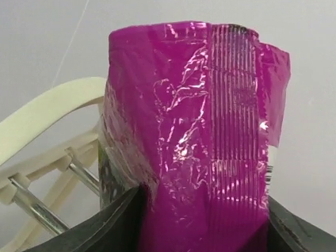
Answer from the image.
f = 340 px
Looking at this frame, how far are the fingertips from the purple candy bag located at 197,116, in centimeters?

About 4.5 centimetres

